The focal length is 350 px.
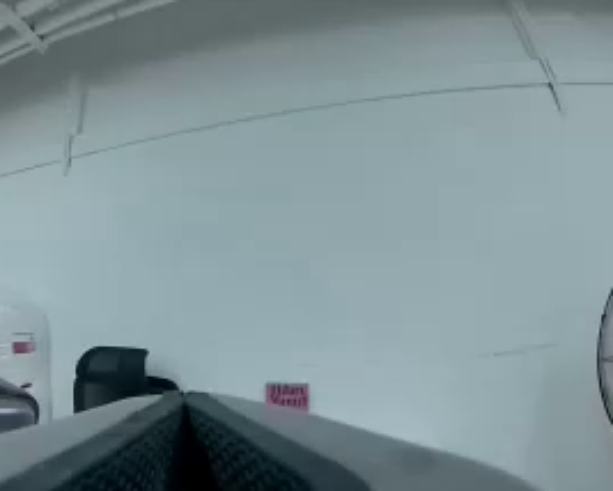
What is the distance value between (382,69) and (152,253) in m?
1.343

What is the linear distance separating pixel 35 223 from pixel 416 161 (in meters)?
1.958

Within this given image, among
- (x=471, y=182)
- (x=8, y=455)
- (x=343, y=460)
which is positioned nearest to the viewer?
(x=8, y=455)

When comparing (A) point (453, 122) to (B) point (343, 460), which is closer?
(B) point (343, 460)

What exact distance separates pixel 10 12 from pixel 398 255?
2159 millimetres

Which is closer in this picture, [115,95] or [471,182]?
[471,182]

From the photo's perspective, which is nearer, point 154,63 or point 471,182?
point 471,182

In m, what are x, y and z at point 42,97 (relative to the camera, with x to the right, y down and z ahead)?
(-1.669, -1.009, 1.706)

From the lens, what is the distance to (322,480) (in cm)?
7.4

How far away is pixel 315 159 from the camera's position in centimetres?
147.5

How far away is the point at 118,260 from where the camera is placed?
1.454 m

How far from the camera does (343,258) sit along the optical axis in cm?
139.3

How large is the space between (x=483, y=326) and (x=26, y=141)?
2.616 metres

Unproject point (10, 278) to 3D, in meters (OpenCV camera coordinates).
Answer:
(-1.649, 0.212, 1.479)

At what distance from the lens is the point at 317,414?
50.68 inches

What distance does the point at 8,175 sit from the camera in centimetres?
161.3

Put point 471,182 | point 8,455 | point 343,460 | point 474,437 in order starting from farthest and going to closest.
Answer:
point 471,182 → point 474,437 → point 343,460 → point 8,455

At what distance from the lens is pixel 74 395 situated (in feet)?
3.834

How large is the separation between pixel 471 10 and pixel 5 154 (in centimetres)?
286.8

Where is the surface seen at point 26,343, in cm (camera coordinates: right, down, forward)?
(-130.4, 50.2, 126.4)

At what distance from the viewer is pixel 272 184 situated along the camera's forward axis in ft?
4.820

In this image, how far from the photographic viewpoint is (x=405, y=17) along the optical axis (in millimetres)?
1587

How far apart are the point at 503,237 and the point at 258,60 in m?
1.337
